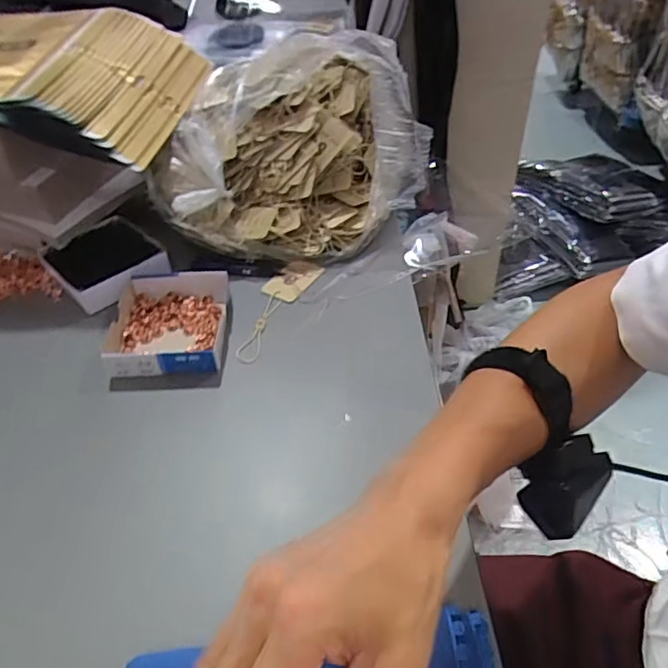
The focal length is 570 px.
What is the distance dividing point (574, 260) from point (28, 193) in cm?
137.0

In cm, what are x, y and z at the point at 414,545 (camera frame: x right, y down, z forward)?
(3.7, 9.6, 25.9)

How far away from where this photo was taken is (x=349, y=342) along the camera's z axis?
0.546 metres

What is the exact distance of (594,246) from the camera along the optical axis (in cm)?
154.4

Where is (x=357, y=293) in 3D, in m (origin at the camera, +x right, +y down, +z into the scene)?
(0.023, -0.041, 0.578)

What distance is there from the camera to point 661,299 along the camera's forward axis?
318 millimetres

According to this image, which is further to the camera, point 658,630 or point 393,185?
point 393,185

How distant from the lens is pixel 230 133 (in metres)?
0.596

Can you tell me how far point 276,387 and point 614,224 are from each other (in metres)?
1.401

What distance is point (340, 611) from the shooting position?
0.738 ft

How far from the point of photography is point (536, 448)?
326 mm

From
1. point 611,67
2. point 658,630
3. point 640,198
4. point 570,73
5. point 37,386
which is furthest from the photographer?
point 570,73

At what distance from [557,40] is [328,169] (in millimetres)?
2183

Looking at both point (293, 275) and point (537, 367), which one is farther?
point (293, 275)

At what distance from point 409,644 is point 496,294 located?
55.98 inches

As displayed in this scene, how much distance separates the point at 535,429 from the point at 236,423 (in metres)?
0.262

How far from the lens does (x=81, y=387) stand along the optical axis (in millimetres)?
485

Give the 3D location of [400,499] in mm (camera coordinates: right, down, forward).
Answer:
(32, 80, 273)

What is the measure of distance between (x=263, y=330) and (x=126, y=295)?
0.142 metres

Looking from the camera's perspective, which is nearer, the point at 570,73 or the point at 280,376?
the point at 280,376

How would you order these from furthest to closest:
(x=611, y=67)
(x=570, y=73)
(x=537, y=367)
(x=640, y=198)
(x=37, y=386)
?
(x=570, y=73)
(x=611, y=67)
(x=640, y=198)
(x=37, y=386)
(x=537, y=367)

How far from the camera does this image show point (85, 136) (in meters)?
0.494

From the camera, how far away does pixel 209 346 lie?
0.523 metres
